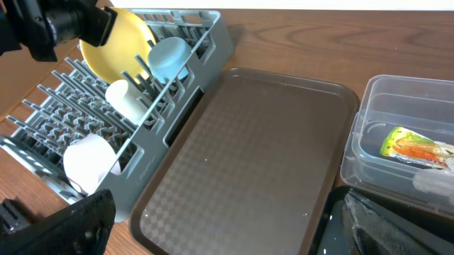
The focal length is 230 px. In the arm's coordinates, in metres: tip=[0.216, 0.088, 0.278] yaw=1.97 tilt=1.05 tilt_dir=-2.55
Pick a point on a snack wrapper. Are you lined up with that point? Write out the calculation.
Snack wrapper: pixel (407, 146)
Spot straight below the gripper: below the picture
Gap right in the picture ≈ 0.185 m
Gap up in the picture ≈ 0.136 m
Picture right, in the arm's axes = (cos(yaw), sin(yaw)) = (cos(1.97), sin(1.97)) = (-0.389, 0.921)
Picture up, in the arm's axes = (-sin(yaw), cos(yaw)) = (-0.921, -0.389)
Move = gap right × picture right + gap up × picture up = 0.185 × (-0.389, 0.921) + 0.136 × (-0.921, -0.389) = (-0.197, 0.117) m
Goal = tip + move = (0.216, 0.088) + (-0.197, 0.117) = (0.019, 0.205) m
Distance to move = √((-0.197)² + 0.117²) = 0.229 m
Lined up (within 0.02 m)? 0.229 ≥ 0.02, so no
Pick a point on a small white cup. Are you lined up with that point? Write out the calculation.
Small white cup: pixel (89, 156)
Spot straight below the gripper: below the picture
Gap right in the picture ≈ -0.308 m
Gap up in the picture ≈ 0.152 m
Picture right, in the arm's axes = (cos(yaw), sin(yaw)) = (cos(1.97), sin(1.97)) = (-0.389, 0.921)
Picture up, in the arm's axes = (-sin(yaw), cos(yaw)) = (-0.921, -0.389)
Move = gap right × picture right + gap up × picture up = -0.308 × (-0.389, 0.921) + 0.152 × (-0.921, -0.389) = (-0.020, -0.343) m
Goal = tip + move = (0.216, 0.088) + (-0.020, -0.343) = (0.196, -0.255) m
Distance to move = √((-0.020)² + (-0.343)²) = 0.344 m
Lined up (within 0.02 m)? 0.344 ≥ 0.02, so no
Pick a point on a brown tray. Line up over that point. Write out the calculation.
Brown tray: pixel (232, 199)
Spot straight below the gripper: below the picture
Gap right in the picture ≈ -0.084 m
Gap up in the picture ≈ 0.090 m
Picture right, in the arm's axes = (cos(yaw), sin(yaw)) = (cos(1.97), sin(1.97)) = (-0.389, 0.921)
Picture up, in the arm's axes = (-sin(yaw), cos(yaw)) = (-0.921, -0.389)
Move = gap right × picture right + gap up × picture up = -0.084 × (-0.389, 0.921) + 0.090 × (-0.921, -0.389) = (-0.050, -0.112) m
Goal = tip + move = (0.216, 0.088) + (-0.050, -0.112) = (0.166, -0.024) m
Distance to move = √((-0.050)² + (-0.112)²) = 0.123 m
Lined up to begin with (within 0.02 m)? 0.123 ≥ 0.02, so no
